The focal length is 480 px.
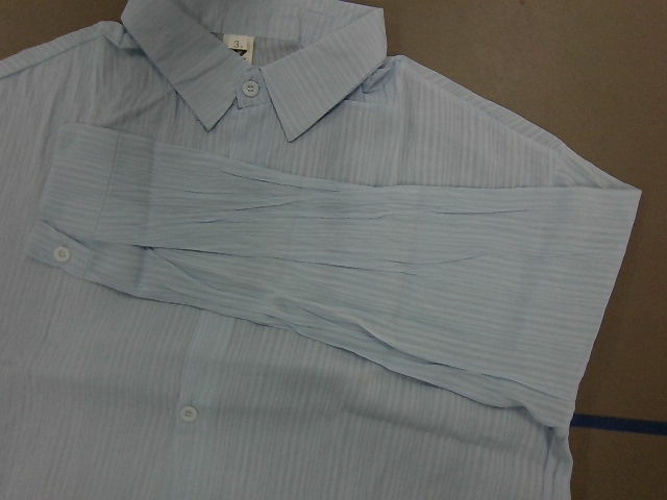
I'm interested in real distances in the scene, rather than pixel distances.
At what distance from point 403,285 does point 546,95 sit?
0.186 m

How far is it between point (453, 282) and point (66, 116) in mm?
337

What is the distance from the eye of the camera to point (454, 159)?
0.373m

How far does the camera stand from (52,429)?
0.366 m

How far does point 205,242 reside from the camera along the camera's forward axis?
37.5cm

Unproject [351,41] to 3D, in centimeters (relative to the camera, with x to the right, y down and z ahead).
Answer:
(1.3, -16.3, 37.8)

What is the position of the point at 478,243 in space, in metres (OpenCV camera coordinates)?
(0.109, -0.004, 0.364)

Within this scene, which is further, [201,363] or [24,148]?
[24,148]

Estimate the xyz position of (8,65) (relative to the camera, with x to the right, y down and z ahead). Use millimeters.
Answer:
(-270, -152, 396)

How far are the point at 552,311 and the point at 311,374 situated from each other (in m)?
0.183

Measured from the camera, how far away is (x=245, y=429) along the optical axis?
35.8 cm

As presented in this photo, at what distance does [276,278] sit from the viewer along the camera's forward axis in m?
0.369

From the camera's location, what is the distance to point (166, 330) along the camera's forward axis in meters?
0.369

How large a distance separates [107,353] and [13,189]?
0.510 ft

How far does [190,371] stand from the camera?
1.194 feet

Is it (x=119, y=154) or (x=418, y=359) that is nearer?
(x=418, y=359)

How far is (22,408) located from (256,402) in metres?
0.182

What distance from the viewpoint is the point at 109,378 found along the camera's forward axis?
1.202 ft

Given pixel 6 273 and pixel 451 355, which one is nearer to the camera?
pixel 451 355

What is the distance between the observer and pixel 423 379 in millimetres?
353

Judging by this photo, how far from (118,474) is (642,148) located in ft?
1.534
